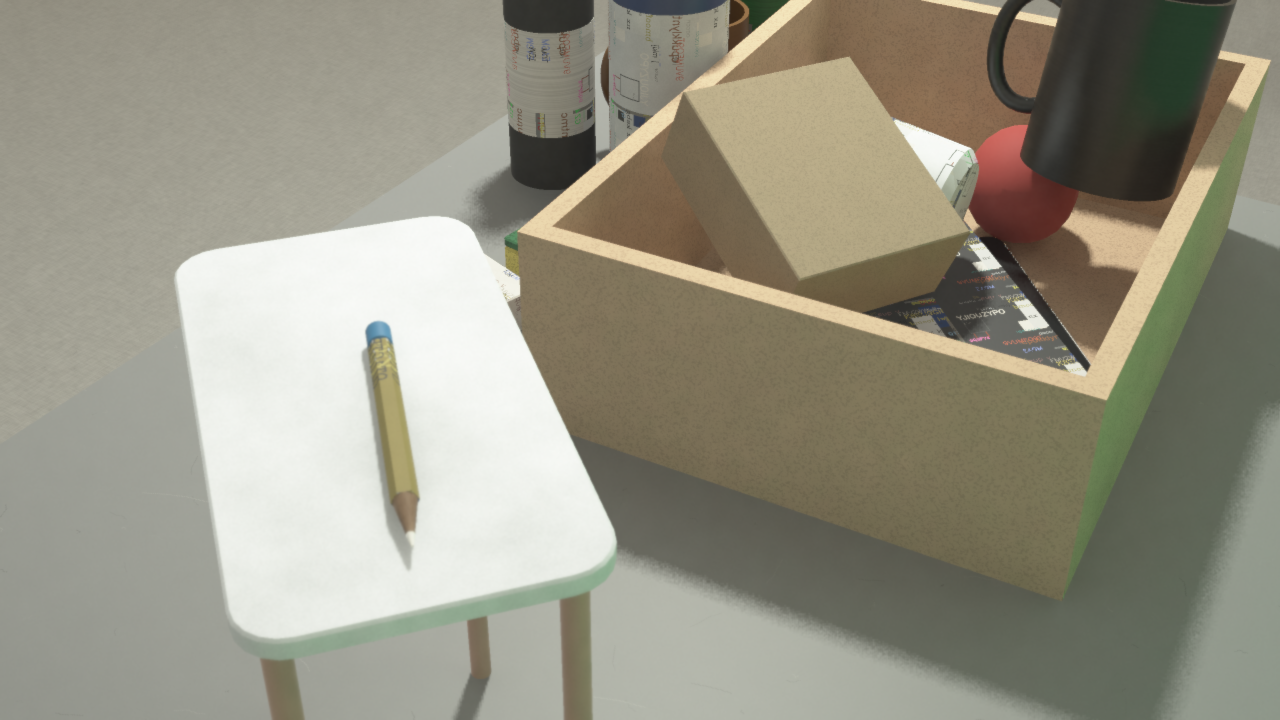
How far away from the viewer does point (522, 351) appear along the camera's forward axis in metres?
0.51

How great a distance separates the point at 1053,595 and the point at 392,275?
14.64 inches

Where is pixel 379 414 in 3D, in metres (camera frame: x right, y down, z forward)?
(-0.080, 0.017, 0.476)

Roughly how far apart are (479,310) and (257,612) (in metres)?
0.15

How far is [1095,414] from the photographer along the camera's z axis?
0.68 meters

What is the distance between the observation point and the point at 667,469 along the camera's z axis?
820mm

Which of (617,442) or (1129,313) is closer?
(1129,313)

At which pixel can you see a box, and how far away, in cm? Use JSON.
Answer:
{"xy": [812, 188], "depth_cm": 78.0}

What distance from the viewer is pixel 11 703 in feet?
2.25

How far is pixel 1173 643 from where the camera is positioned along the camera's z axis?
2.356ft

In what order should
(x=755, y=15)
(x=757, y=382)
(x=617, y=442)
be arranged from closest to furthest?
(x=757, y=382)
(x=617, y=442)
(x=755, y=15)

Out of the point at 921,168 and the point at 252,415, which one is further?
the point at 921,168

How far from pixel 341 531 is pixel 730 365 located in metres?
0.35

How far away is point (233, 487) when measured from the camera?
1.494ft

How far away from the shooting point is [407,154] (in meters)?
2.46

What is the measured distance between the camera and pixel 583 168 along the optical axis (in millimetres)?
1068

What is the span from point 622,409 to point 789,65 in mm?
328

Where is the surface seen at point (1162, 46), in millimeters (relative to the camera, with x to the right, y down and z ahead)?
(285, -171, 844)
